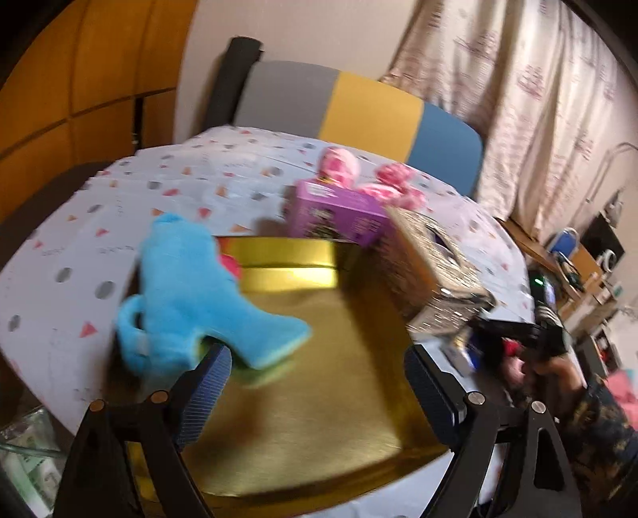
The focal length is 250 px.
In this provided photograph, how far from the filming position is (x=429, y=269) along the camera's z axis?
0.246 metres

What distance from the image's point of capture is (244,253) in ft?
0.966

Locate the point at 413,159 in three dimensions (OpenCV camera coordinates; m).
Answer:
(0.410, -0.502, 0.895)

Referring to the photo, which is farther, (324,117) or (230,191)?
(324,117)

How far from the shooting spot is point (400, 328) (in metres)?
0.245

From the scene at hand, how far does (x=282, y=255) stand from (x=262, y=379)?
0.521 feet

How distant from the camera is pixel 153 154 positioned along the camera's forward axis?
1.662ft

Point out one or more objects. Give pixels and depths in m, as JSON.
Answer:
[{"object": "blue plush toy", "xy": [188, 295], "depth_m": 0.176}, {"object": "gold box lid", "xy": [303, 383], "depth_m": 0.224}, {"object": "purple box", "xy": [335, 215], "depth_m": 0.292}, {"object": "chair", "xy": [359, 104], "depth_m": 0.798}]

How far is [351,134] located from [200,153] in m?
0.608

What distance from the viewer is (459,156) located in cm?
86.7

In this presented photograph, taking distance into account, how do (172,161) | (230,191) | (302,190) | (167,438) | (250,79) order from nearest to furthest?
(167,438)
(302,190)
(230,191)
(172,161)
(250,79)

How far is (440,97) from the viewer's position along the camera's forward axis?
0.833 meters

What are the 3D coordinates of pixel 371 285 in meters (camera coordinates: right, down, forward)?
(0.069, 0.009, 0.299)

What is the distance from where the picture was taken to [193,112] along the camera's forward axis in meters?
1.028

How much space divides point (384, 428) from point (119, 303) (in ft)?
1.073

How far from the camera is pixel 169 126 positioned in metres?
1.004

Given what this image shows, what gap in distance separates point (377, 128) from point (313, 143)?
1.077ft

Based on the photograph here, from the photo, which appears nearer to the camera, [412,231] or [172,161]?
[412,231]
